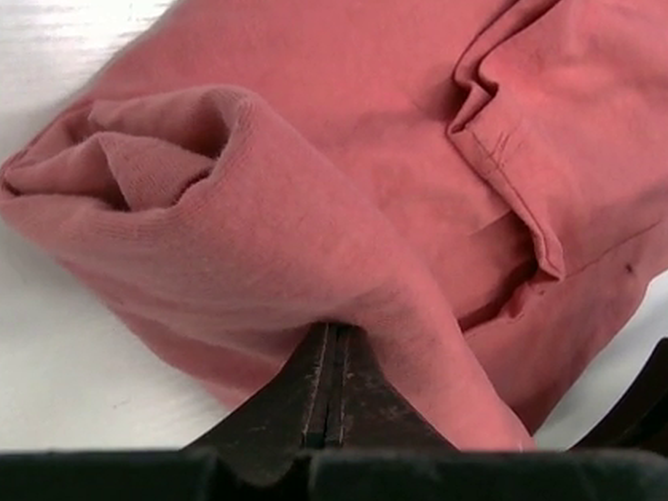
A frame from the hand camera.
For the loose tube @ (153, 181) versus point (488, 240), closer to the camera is the loose tube @ (153, 181).
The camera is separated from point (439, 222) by 22 centimeters.
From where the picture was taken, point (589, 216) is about 26 centimeters away.
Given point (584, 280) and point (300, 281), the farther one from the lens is point (584, 280).
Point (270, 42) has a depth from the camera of 18 centimeters.
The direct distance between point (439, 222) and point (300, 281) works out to 11 centimeters.
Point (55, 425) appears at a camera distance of 18 centimeters.
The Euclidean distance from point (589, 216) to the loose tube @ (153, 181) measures 20 centimeters.
